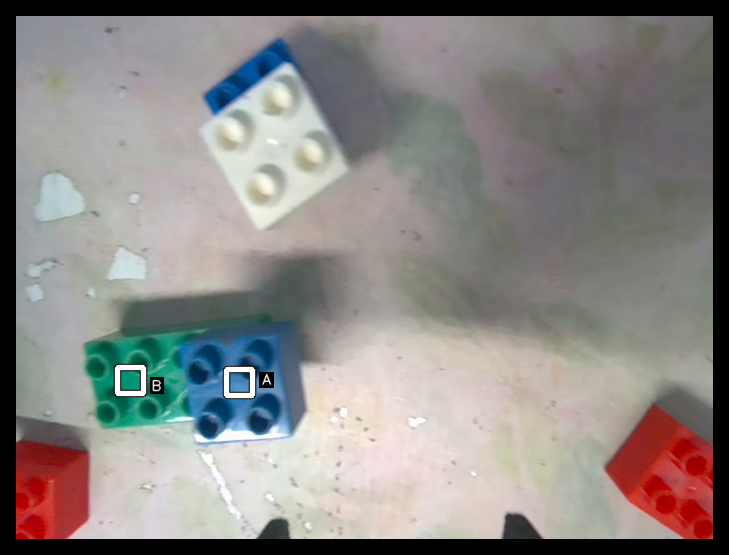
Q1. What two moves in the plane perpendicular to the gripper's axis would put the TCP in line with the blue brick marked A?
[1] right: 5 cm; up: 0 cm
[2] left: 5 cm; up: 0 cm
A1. [2]

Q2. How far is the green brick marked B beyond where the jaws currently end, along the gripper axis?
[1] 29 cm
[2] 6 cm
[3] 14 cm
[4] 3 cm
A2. [2]

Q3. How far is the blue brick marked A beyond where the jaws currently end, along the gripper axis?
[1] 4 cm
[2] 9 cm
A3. [1]

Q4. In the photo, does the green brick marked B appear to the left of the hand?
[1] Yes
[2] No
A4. [1]

